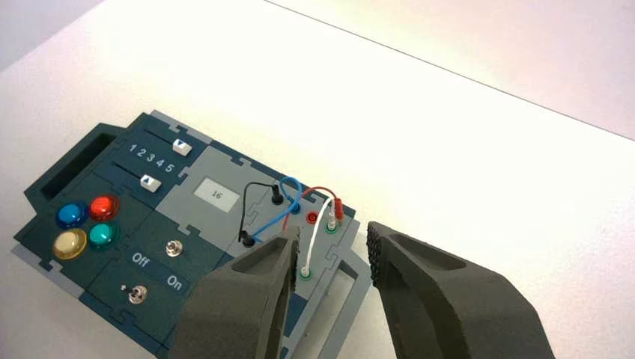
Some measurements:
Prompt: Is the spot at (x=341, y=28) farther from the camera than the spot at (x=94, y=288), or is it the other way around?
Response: The spot at (x=341, y=28).

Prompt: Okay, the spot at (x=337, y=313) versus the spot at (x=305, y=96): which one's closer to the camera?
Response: The spot at (x=337, y=313).

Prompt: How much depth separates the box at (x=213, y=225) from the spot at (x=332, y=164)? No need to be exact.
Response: 12 cm.

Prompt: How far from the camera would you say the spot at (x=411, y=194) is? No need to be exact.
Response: 45 cm.

